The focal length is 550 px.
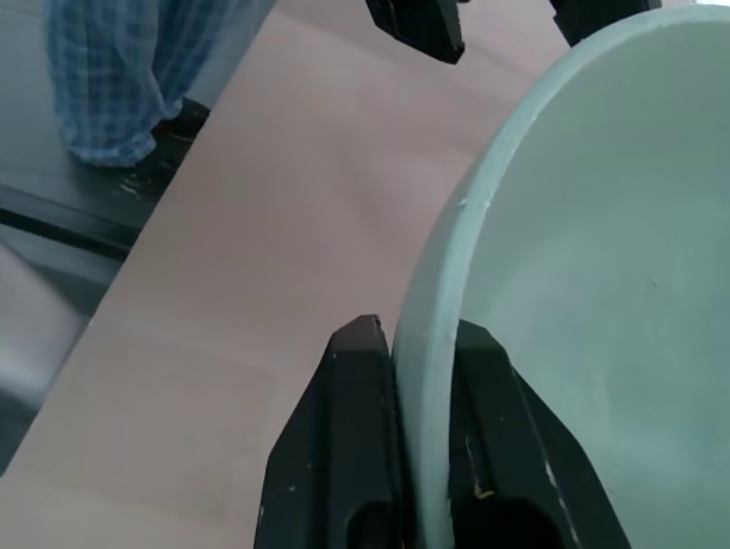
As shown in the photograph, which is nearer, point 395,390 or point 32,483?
point 395,390

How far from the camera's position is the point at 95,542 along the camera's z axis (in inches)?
6.44

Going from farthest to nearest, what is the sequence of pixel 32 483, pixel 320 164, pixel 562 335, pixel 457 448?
pixel 320 164 → pixel 32 483 → pixel 562 335 → pixel 457 448

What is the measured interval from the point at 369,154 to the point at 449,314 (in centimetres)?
22.9

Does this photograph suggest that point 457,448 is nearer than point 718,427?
Yes

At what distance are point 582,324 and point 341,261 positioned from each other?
0.139 meters

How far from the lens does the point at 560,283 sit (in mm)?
116

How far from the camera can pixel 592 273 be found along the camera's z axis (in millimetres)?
119

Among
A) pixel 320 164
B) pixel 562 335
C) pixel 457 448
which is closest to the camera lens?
pixel 457 448

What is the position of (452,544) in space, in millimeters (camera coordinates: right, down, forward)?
(10, 30, 61)

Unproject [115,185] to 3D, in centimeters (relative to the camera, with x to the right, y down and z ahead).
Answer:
(-45.6, -16.2, 98.9)

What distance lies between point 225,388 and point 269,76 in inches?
6.78

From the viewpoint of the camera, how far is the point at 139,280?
210 mm

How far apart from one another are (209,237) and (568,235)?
0.158 m

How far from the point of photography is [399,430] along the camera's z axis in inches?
2.65

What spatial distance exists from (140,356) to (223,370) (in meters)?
0.030

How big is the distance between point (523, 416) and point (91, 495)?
157 mm

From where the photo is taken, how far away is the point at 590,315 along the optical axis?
121mm

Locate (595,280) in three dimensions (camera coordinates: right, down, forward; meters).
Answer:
(0.049, 0.001, 0.120)

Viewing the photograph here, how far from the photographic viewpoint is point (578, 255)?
0.116 meters

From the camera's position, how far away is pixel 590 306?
12.1 centimetres

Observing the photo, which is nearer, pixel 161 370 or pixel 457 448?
pixel 457 448

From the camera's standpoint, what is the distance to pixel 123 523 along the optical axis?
6.64 inches
